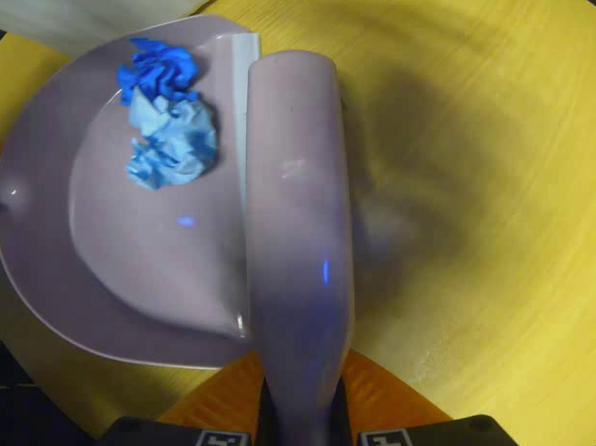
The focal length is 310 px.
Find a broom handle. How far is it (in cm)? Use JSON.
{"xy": [298, 261], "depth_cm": 10.3}
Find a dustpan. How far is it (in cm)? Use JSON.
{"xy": [109, 242], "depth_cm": 19.0}
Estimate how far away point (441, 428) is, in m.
0.064
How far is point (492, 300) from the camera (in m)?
0.163
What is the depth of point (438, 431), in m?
0.063
